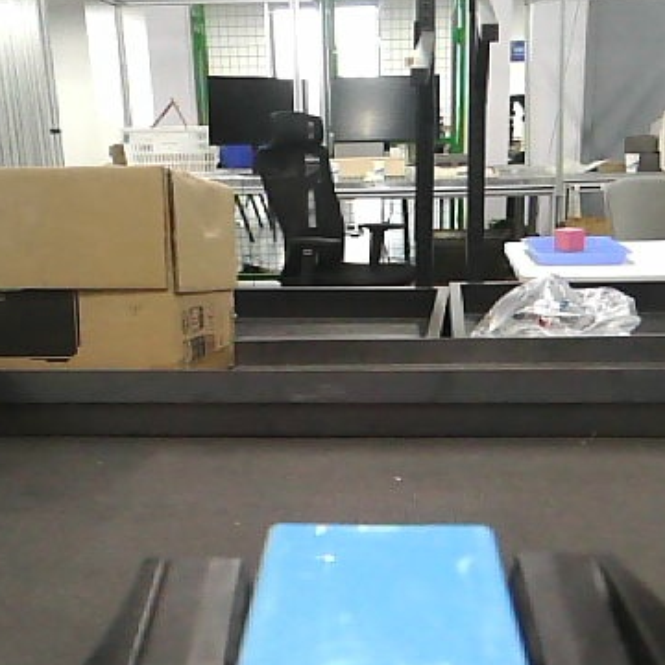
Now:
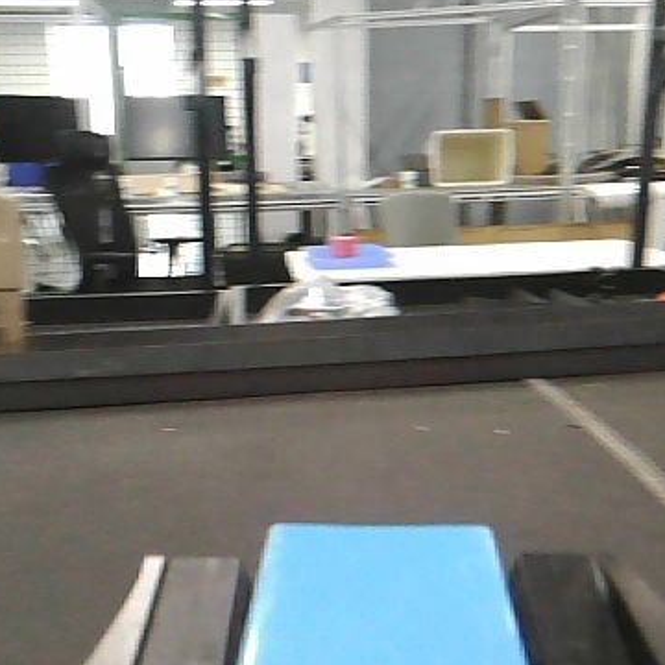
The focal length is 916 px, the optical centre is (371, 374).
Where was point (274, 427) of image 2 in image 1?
[528, 484]
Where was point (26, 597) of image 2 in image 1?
out of view
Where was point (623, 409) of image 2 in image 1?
out of view
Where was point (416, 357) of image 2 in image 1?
out of view
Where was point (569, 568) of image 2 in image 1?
on the gripper
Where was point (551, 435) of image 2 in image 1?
out of view
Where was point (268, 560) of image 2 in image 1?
on the gripper
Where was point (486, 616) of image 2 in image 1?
on the gripper
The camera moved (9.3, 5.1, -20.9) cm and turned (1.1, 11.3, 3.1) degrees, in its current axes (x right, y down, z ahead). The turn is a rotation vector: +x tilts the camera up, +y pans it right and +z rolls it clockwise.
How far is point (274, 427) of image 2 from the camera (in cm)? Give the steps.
Match in image 1: (528, 484)
Lens distortion: small
With the camera's turn undone = (528, 484) rotated by (-1.1, -11.3, -3.1) degrees = (352, 496)
Shift in x = 352 - 274 = 78 px
Pixels from centre = 352 - 371 = -19 px
Depth = (focal length * move right - pixels from centre * move ahead) / shift = (916 * 9.3 - (-19) * (-20.9)) / 78 = (8518.8 - 397.1) / 78 = 8121.7 / 78 = 104.1 cm
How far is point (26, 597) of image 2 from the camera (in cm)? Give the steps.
Match in image 1: out of view, so can't triangulate
Depth ≈ 69.3 cm
